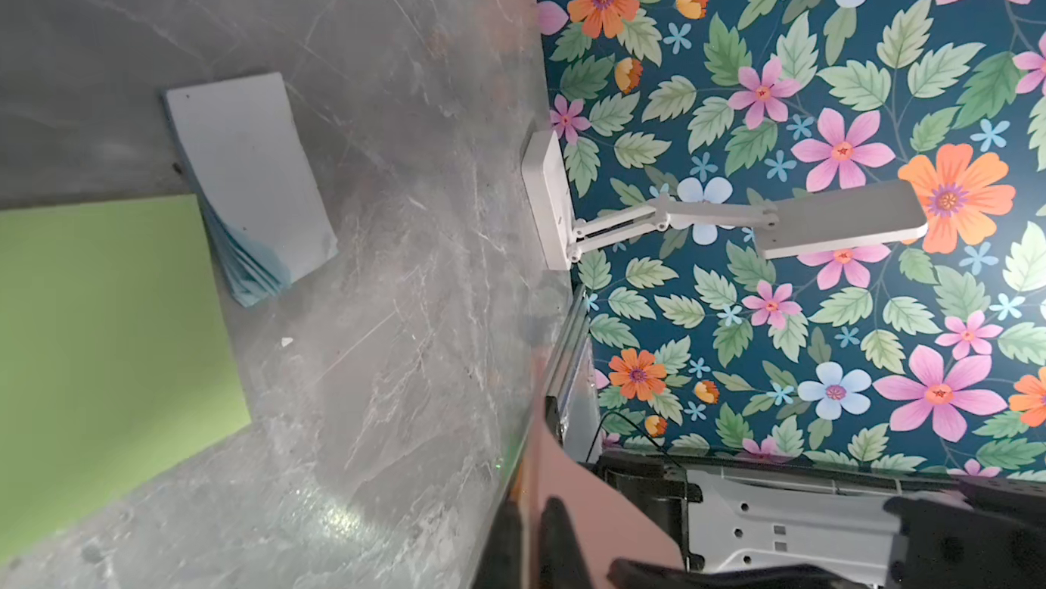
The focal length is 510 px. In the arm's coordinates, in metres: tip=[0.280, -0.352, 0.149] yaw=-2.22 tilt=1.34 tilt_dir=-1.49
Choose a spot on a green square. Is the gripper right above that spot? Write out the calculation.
Green square: pixel (47, 317)
Spot straight below the gripper: (64, 480)
Offset right in the image ≈ -0.012 m
Offset up in the image ≈ 0.040 m
Image right, in the arm's axes = (cos(yaw), sin(yaw)) = (cos(-2.22), sin(-2.22)) = (-0.605, -0.797)
Image up, in the arm's axes = (-sin(yaw), cos(yaw)) = (0.797, -0.605)
Move = offset right × image right + offset up × image up = -0.012 × (-0.605, -0.797) + 0.040 × (0.797, -0.605) = (0.039, -0.015) m
New position = tip + move = (0.280, -0.352) + (0.039, -0.015) = (0.319, -0.367) m
Length of the move = √(0.039² + (-0.015)²) = 0.042 m
Lined up (within 0.02 m)? 0.042 ≥ 0.02, so no
